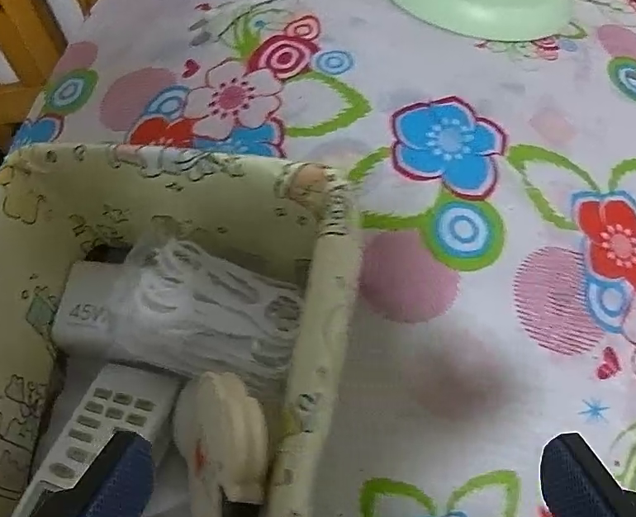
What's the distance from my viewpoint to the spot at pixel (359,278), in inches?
10.7
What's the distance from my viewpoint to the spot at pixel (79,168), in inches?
8.0
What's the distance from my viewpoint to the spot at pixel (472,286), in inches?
10.5
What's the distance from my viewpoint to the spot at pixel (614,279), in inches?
10.3
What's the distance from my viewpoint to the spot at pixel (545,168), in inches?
11.8
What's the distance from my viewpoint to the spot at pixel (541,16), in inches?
14.1
